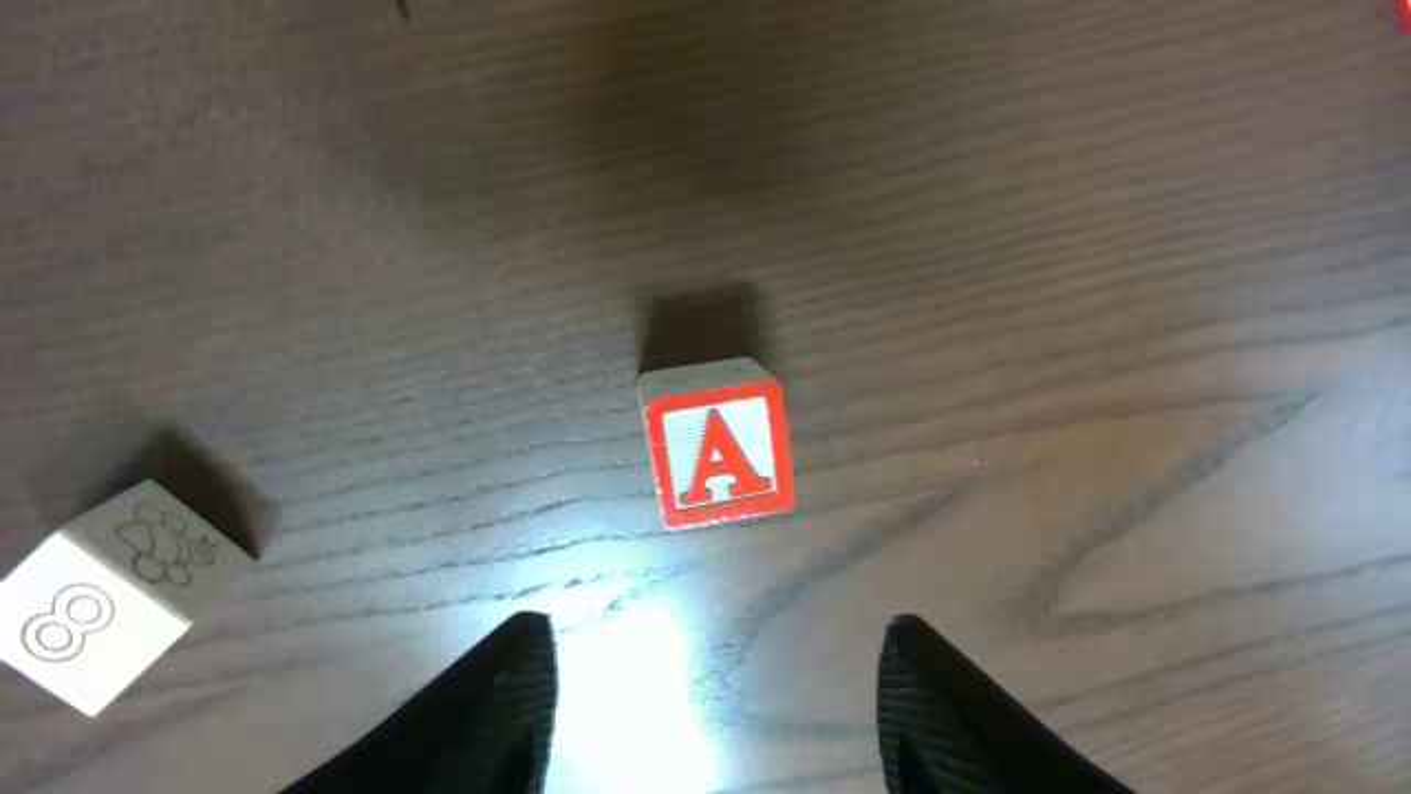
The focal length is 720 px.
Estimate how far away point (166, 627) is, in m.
0.142
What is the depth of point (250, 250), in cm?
15.6
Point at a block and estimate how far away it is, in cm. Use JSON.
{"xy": [104, 596], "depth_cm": 13.8}
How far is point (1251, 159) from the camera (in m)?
0.190
